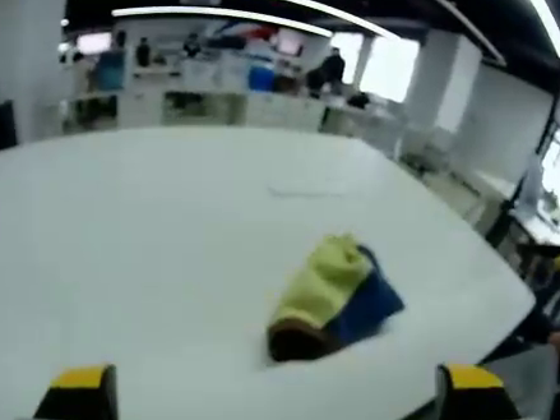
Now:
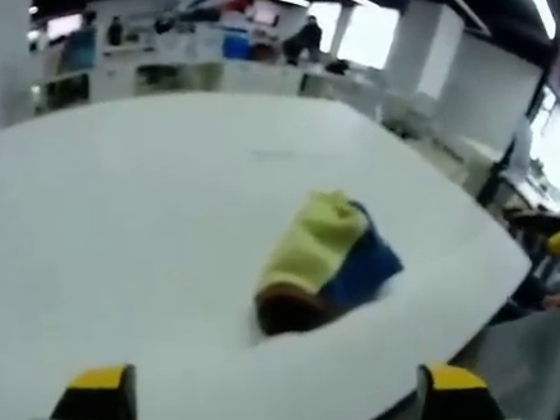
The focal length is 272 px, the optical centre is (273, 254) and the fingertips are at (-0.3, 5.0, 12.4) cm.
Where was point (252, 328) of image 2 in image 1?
[262, 354]
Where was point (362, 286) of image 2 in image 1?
[365, 323]
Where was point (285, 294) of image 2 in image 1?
[293, 328]
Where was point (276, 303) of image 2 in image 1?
[285, 335]
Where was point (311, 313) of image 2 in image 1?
[317, 345]
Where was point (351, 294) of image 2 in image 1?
[354, 330]
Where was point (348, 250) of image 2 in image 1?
[353, 292]
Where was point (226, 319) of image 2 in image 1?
[236, 346]
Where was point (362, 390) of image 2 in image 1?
[359, 413]
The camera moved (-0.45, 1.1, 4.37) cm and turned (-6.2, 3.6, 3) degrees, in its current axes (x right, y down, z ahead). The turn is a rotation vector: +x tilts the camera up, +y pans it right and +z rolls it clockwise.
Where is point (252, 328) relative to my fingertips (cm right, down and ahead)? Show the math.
Same point in image 1: (262, 354)
Lens distortion: small
With the camera's turn undone = (262, 354) rotated by (6.2, -3.6, -3) degrees = (250, 323)
Disparity in y = 323 - 328 = -5 px, too small to triangulate
Estimated depth ≈ 30.9 cm
Right of the camera ≈ -2.5 cm
Down from the camera ≈ 8.7 cm
Offset = (right, down, depth) - fingertips = (-2.5, 8.7, 30.9) - (-0.3, 5.0, 12.4) = (-2.2, 3.7, 18.5) cm
Between the fingers? no
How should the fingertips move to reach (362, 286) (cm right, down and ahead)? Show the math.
Same point in image 1: (365, 323)
Lens distortion: too large to triangulate
Estimated depth ≈ 35.6 cm
Right of the camera ≈ 12.2 cm
Down from the camera ≈ 4.4 cm
Offset = (right, down, depth) - fingertips = (12.2, 4.4, 35.6) - (-0.3, 5.0, 12.4) = (12.5, -0.6, 23.2) cm
Between the fingers? no
